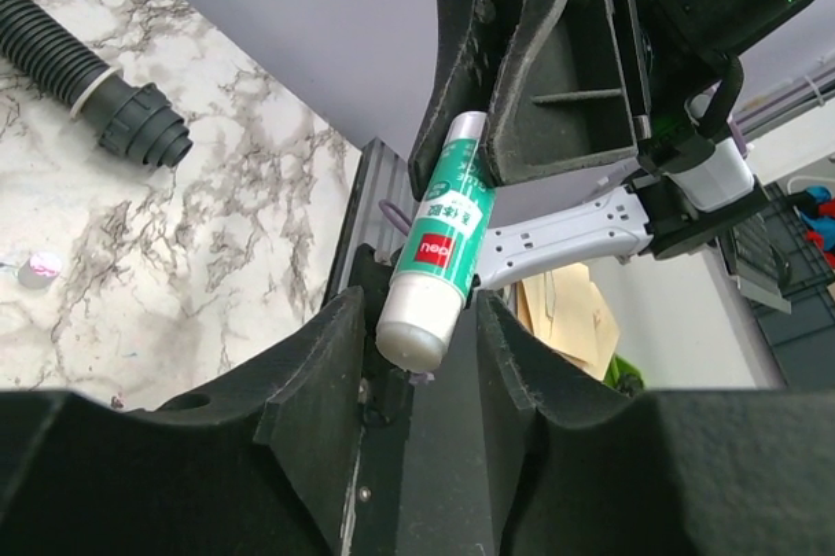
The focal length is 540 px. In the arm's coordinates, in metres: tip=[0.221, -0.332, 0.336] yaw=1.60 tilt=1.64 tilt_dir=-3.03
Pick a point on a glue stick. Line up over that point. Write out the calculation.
Glue stick: pixel (431, 280)
Where the gripper would land: (419, 301)
Error right in the picture: about -0.012 m, after correcting for the viewing angle (in raw pixels, the point is right of the landing spot)
Error up in the picture: about -0.012 m, after correcting for the viewing angle (in raw pixels, the point is above the landing spot)
Picture right, in the arm's axes = (cos(yaw), sin(yaw)) = (cos(1.60), sin(1.60)) = (-0.029, 1.000)
Picture up, in the arm's axes = (-sin(yaw), cos(yaw)) = (-1.000, -0.029)
Move = error right * picture right + error up * picture up = -0.012 * (-0.029, 1.000) + (-0.012) * (-1.000, -0.029) = (0.012, -0.012) m
Target = tip + move = (0.221, -0.332) + (0.012, -0.012) = (0.233, -0.344) m
Length of the move = sqrt(0.012^2 + (-0.012)^2) = 0.017 m
Lined up before the move (within 0.02 m)? 0.017 < 0.02, so yes
